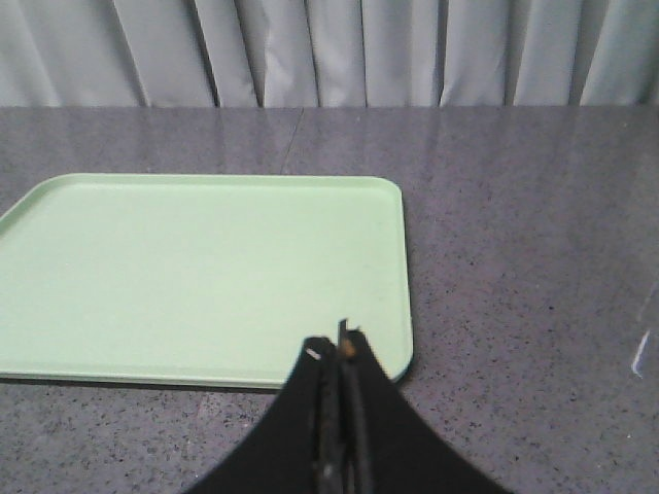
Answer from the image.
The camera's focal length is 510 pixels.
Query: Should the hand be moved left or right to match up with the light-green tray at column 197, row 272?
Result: left
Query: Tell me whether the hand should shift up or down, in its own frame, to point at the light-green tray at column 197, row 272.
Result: down
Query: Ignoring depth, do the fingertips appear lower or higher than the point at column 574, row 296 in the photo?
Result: lower
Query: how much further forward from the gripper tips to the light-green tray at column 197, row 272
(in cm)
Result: 28.2 centimetres
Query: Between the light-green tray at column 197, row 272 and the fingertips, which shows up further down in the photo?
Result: the fingertips
